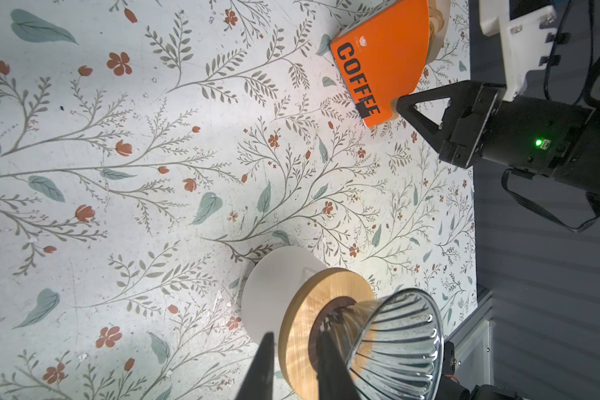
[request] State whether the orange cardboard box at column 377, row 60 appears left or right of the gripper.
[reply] right
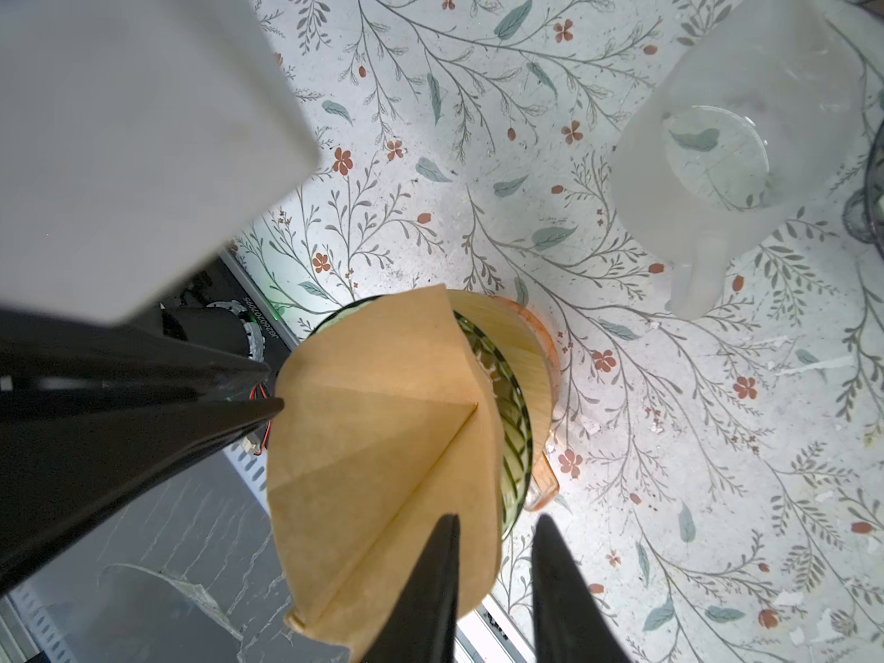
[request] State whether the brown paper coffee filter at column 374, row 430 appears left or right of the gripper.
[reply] left
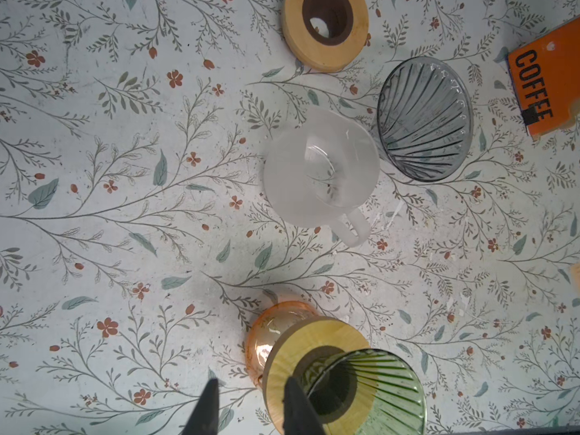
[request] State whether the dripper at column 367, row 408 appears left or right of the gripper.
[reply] right
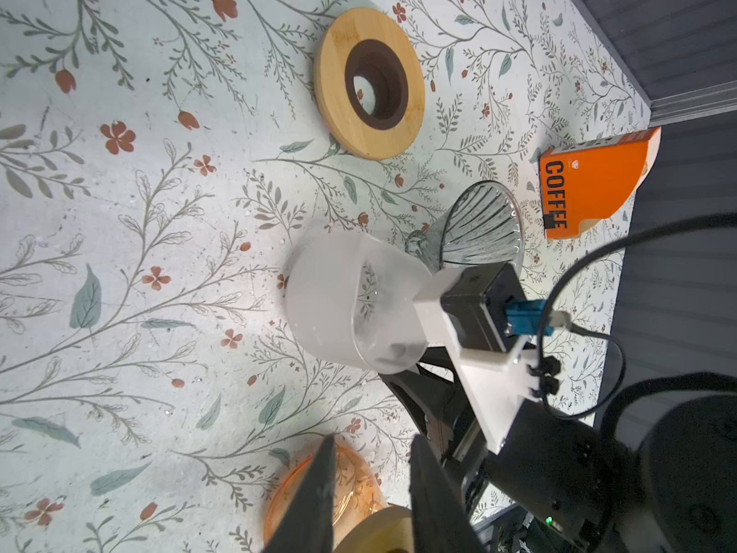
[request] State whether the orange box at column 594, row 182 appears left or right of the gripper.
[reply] right
